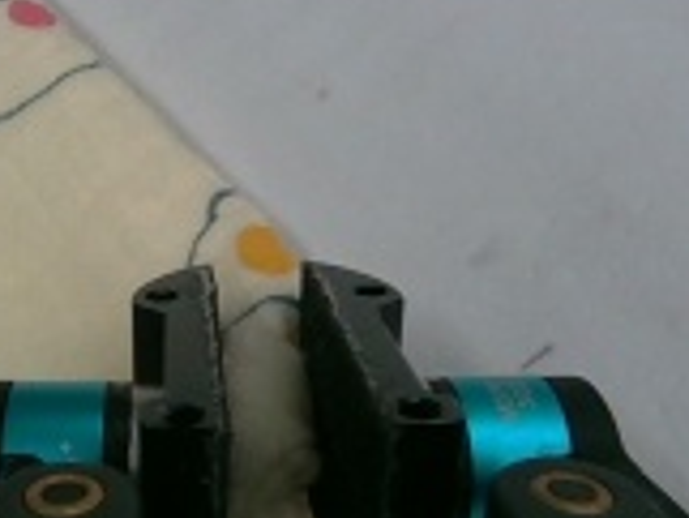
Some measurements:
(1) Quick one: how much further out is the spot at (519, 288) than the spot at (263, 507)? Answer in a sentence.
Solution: The gap is 3.1 cm.
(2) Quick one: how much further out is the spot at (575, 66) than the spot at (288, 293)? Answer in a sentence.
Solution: The gap is 3.2 cm.
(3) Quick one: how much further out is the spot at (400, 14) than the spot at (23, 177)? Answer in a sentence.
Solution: The gap is 3.4 cm.
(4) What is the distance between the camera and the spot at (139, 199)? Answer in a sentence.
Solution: Its depth is about 10.9 cm.
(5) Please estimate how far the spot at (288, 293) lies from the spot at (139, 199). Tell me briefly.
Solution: Straight line: 2.2 cm.
